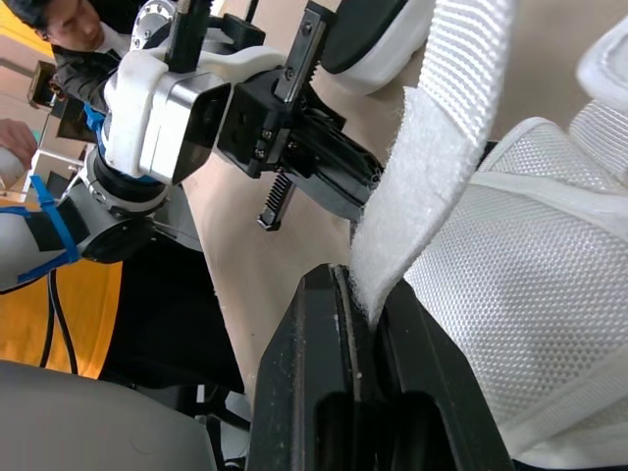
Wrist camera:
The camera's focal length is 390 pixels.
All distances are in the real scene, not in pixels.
What is the Euclidean distance between the spot at pixel 586,260 and the spot at pixel 106,247?
~33.5 centimetres
is the spot at pixel 534,353 nearer to camera compared to the spot at pixel 416,32
Answer yes or no.
yes
Nearer to camera: the spot at pixel 586,260, or the spot at pixel 48,226?
the spot at pixel 586,260
Does the camera see the spot at pixel 106,247 from a shorter distance than the spot at pixel 484,279? Answer yes or no.
no
Distance of the spot at pixel 191,157 from the lens?
~16.2 centimetres
Distance of the spot at pixel 534,353 relative to the spot at pixel 191,157?
~14.4 centimetres
